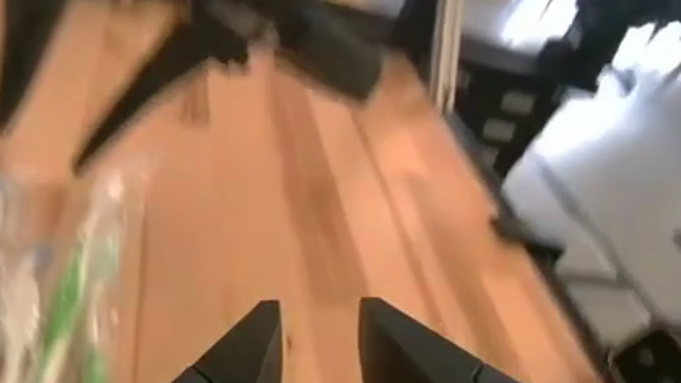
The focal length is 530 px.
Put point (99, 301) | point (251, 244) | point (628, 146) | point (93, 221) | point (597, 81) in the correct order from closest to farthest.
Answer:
point (99, 301)
point (93, 221)
point (251, 244)
point (597, 81)
point (628, 146)

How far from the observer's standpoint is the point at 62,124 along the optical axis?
0.321 metres

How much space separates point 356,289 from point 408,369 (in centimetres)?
23.6

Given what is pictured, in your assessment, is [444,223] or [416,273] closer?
[416,273]

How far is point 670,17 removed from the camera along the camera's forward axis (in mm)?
645

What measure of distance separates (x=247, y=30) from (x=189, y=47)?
2.3cm

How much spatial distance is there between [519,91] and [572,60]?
0.081m

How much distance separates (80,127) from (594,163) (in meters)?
2.671

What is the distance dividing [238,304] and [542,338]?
0.193 meters

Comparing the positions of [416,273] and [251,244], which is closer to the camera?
[251,244]

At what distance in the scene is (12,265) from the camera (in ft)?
0.733

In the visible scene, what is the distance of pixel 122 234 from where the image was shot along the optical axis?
0.898ft

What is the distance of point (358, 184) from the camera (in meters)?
0.392

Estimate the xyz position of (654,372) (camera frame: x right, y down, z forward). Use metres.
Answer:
(0.170, 0.100, 0.304)

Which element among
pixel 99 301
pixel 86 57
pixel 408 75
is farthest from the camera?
pixel 408 75

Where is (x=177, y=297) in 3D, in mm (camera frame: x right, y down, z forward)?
(-82, 54, 257)

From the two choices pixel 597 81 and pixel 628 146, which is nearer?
pixel 597 81

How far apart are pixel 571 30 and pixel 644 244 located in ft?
5.878

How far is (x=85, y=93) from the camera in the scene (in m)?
0.354

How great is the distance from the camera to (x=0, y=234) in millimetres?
233

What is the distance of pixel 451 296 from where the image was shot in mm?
337

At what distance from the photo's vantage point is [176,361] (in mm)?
231

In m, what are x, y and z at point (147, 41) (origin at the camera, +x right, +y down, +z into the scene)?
(-0.165, -0.128, 0.438)
